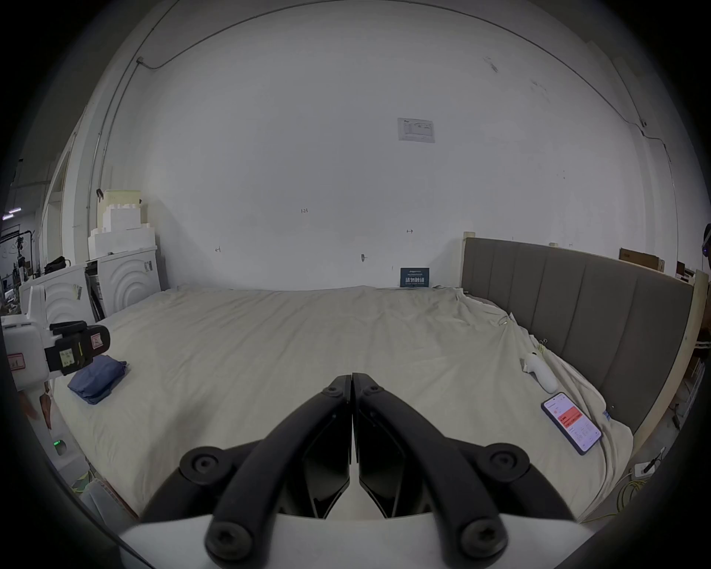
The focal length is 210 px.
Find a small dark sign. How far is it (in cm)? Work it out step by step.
Pixel: (411, 277)
Edges: (400, 277), (429, 277)
Span in the image = 429 − 400 = 29 px
Actual span ≈ 17.7 cm
Distance from the camera = focal length × actual span / span in the image = 210 × 17.7 / 29 = 128.2 cm
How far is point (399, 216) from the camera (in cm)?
114.2
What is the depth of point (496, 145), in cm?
97.6
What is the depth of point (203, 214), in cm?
116.8
